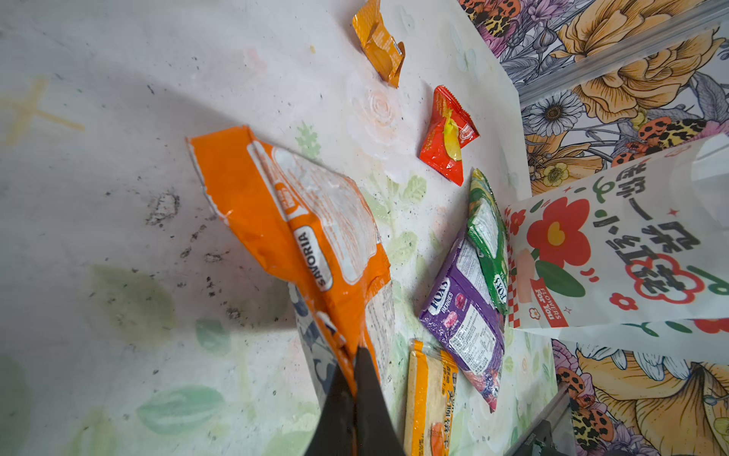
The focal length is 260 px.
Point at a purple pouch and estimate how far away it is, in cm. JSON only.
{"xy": [461, 317], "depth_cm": 26.7}
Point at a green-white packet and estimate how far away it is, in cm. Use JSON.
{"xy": [487, 230], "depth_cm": 31.4}
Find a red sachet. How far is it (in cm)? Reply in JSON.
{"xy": [452, 132], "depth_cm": 30.9}
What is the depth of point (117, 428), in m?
0.107
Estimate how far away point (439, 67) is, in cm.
37.9
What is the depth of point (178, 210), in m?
0.133
